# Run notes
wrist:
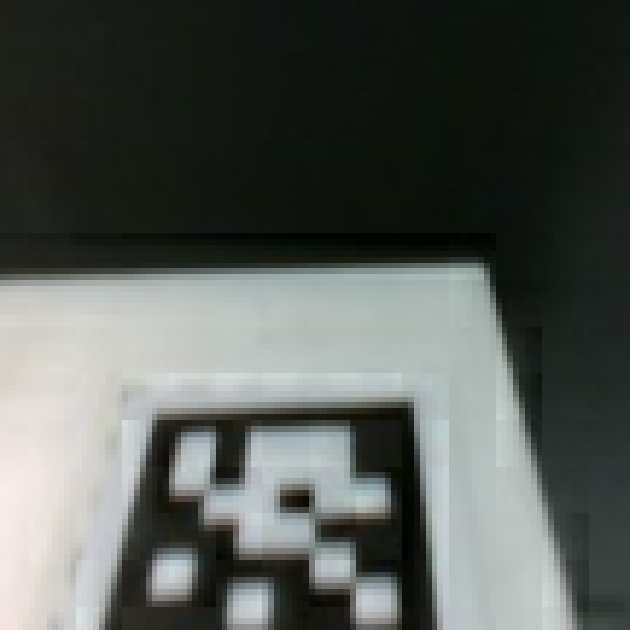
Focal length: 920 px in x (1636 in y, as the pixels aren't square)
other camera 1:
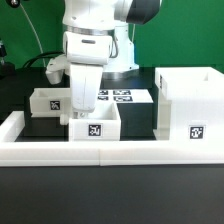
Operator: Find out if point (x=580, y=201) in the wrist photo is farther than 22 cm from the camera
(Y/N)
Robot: N
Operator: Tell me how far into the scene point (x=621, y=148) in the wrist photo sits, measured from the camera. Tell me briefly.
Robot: About 10.0 cm.
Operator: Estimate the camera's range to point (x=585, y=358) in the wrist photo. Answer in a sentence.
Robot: Its depth is about 10.5 cm.
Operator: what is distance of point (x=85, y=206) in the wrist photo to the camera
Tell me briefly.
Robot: 10.1 cm from the camera.
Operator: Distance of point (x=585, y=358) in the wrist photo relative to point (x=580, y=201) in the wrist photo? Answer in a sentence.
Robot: It comes to 1.1 cm.
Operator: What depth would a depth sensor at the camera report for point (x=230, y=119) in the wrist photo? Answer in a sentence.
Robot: It's about 9.9 cm away.
